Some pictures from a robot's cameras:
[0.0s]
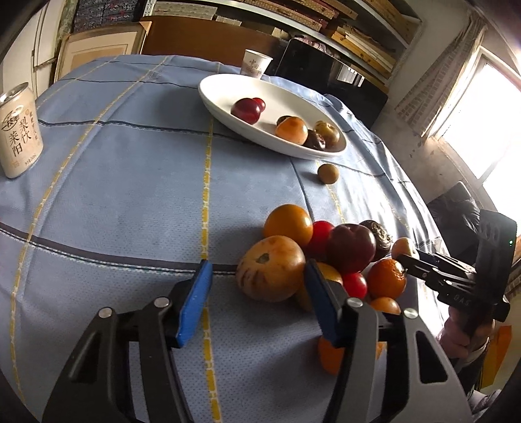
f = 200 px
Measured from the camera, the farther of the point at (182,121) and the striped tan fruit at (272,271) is the point at (182,121).
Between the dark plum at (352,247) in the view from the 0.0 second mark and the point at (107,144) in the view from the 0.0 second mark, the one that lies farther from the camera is the point at (107,144) in the view from the 0.0 second mark.
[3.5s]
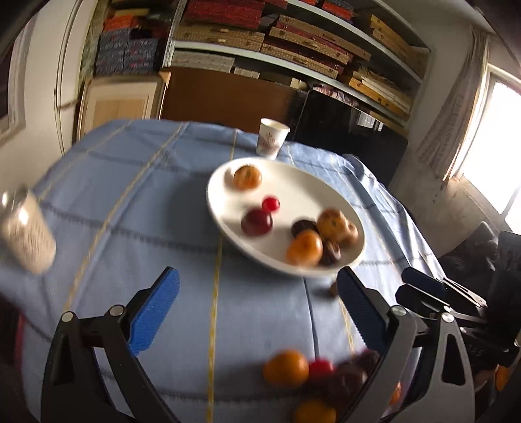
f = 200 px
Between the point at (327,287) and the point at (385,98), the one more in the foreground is the point at (327,287).
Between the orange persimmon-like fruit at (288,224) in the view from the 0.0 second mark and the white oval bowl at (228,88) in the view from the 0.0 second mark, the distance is 29.3 centimetres.
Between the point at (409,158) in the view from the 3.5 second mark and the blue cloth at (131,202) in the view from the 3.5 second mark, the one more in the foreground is the blue cloth at (131,202) in the view from the 3.5 second mark.
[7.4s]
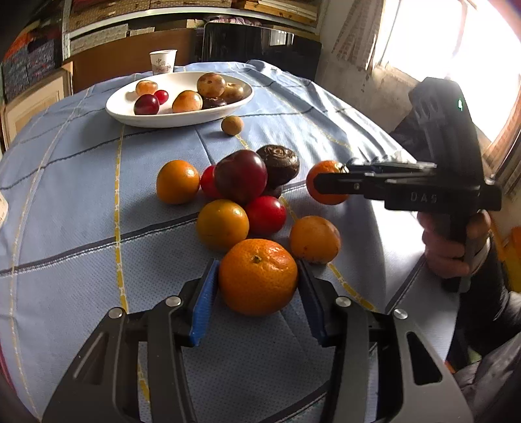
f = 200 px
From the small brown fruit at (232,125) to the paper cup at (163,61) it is 35.8 centimetres.
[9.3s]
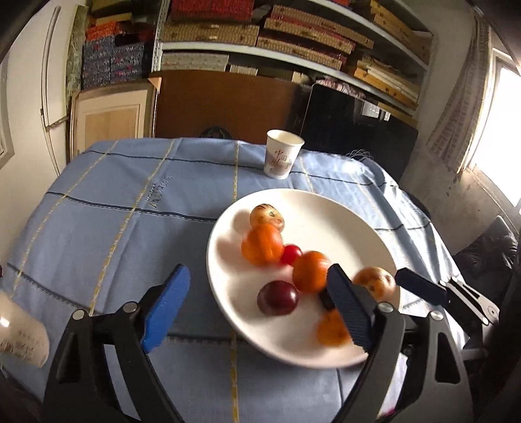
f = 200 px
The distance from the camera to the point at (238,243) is 24.2 centimetres.
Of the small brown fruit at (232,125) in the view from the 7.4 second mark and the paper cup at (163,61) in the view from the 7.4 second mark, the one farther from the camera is the paper cup.
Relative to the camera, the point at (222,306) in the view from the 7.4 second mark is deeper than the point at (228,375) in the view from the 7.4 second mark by 3.3 centimetres.
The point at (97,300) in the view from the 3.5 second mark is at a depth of 14.0 centimetres.
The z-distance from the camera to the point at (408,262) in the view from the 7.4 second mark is 16.3 centimetres.
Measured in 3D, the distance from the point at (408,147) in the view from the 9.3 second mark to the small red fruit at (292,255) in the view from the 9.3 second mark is 157.9 centimetres.
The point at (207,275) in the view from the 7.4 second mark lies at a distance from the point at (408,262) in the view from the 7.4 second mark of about 19.7 centimetres.
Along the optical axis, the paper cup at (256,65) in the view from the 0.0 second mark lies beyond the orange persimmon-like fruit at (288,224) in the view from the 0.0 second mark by 24.1 centimetres.
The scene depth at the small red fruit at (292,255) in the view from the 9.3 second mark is 22.3 centimetres.
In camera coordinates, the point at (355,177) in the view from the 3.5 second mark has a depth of 53.9 centimetres.
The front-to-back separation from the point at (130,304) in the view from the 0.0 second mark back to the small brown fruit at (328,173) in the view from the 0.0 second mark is 14.2 centimetres.
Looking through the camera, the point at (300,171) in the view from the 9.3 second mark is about 44.1 centimetres away.
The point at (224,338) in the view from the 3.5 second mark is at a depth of 16.1 centimetres.
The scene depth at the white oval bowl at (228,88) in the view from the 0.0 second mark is 30.5 centimetres.
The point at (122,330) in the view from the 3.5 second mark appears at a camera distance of 5.3 centimetres.
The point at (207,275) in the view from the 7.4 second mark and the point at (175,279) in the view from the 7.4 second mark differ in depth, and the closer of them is the point at (207,275) in the view from the 7.4 second mark.
